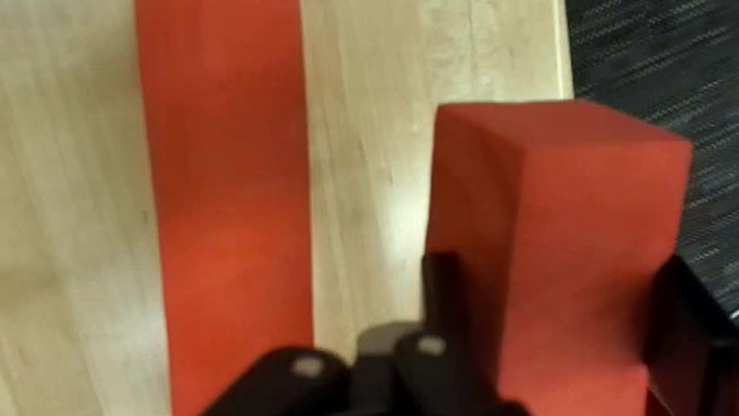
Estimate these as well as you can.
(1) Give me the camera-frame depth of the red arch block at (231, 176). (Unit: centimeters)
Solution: 18.7
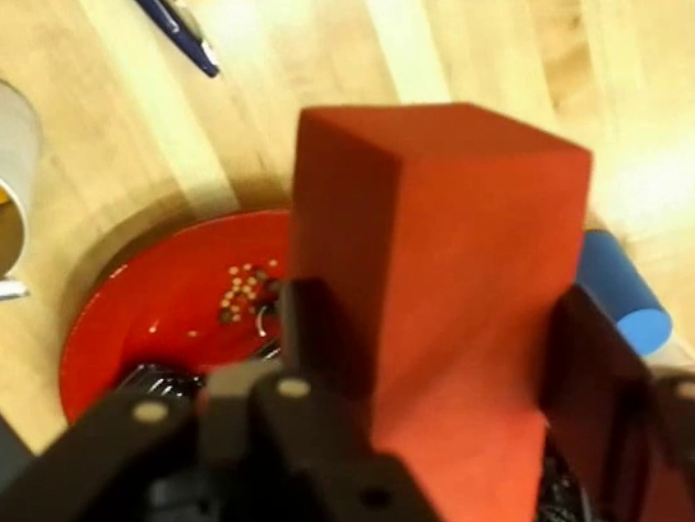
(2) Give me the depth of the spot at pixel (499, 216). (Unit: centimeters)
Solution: 15.0
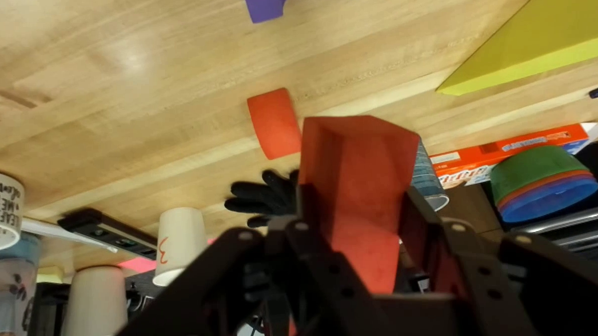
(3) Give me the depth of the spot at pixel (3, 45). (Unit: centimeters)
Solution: 22.4
